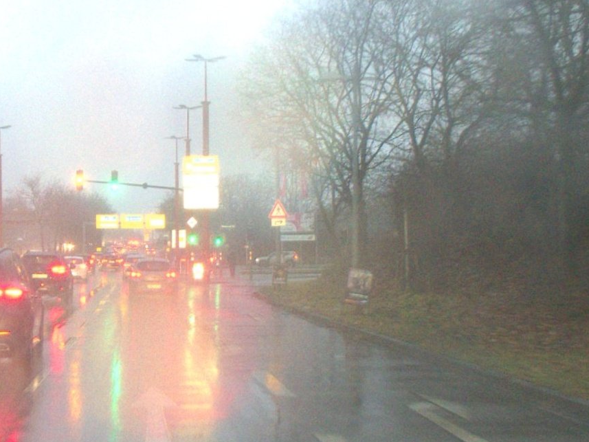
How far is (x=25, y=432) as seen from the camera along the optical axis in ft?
43.2

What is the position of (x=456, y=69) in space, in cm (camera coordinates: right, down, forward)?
(340, -306, 2420)

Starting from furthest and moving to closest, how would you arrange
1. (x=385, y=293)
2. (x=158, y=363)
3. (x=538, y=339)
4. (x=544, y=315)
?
(x=158, y=363) → (x=385, y=293) → (x=544, y=315) → (x=538, y=339)

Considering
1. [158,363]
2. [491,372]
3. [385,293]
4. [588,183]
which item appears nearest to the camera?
[491,372]

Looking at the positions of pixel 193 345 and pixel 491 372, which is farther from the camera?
pixel 193 345

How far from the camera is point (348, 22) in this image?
42.6 meters

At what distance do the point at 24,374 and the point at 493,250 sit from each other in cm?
1813

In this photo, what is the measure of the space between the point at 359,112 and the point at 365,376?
784 inches

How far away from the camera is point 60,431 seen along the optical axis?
13251 mm

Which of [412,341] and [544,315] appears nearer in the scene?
[412,341]

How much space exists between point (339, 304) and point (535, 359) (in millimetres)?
17127

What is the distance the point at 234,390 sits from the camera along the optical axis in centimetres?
6481

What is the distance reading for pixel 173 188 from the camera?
65.0 metres

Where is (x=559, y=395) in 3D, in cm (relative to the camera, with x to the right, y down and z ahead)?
(299, 190, 1292)

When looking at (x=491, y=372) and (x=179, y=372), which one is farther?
(x=179, y=372)

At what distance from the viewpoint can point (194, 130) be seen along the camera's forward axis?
213 ft

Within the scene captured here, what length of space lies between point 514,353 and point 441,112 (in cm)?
1202

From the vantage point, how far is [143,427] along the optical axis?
210 ft

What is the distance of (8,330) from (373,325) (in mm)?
12318

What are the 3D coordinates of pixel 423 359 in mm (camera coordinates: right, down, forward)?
(2090, 2155, 18277)

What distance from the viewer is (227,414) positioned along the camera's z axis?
64.4 m

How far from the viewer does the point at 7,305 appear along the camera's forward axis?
13247mm

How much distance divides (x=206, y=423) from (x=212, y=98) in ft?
59.5
